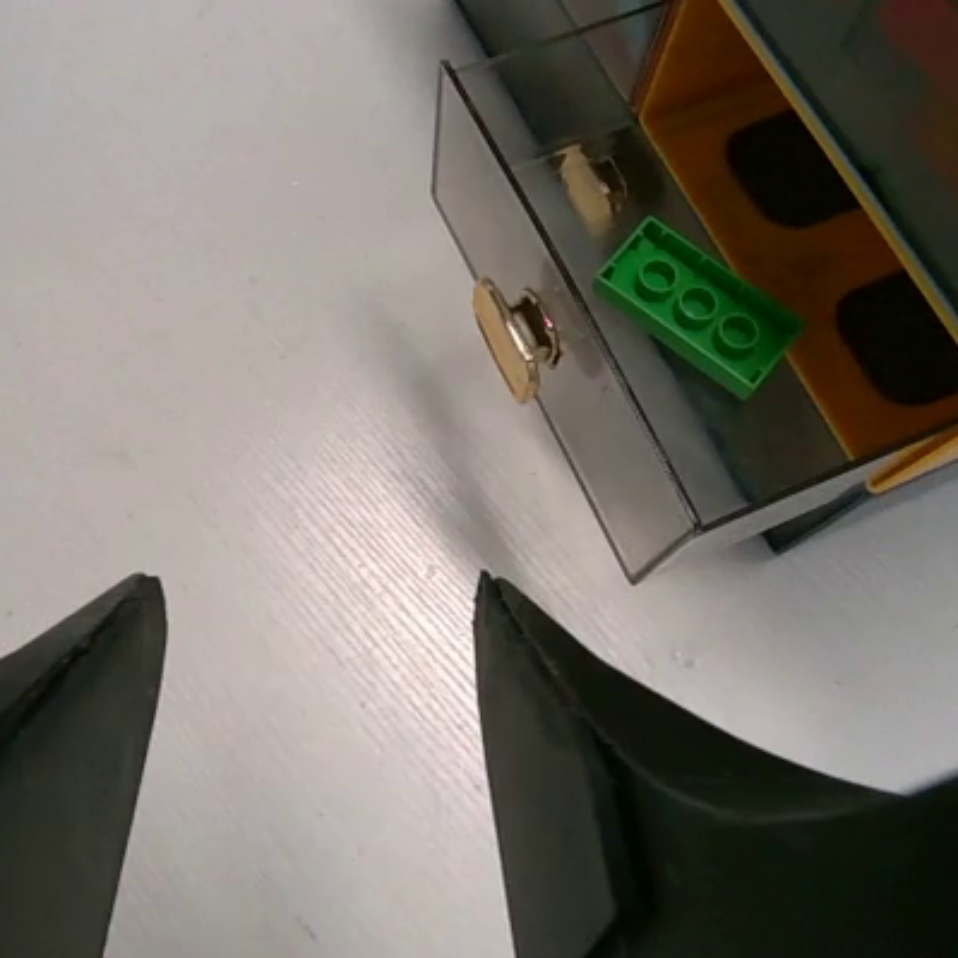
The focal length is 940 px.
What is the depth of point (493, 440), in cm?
40.4
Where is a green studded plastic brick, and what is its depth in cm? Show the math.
Position in the image: (685, 298)
Endpoints: (618, 251), (777, 363)
Apparent size = √((777 - 618)² + (363 - 251)²) = 194 px
Physical size ≈ 6.5 cm
Depth = focal length × physical size / apparent size = 940 × 6.5 / 194 = 31.5 cm
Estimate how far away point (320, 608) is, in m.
0.382
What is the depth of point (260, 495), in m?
0.398
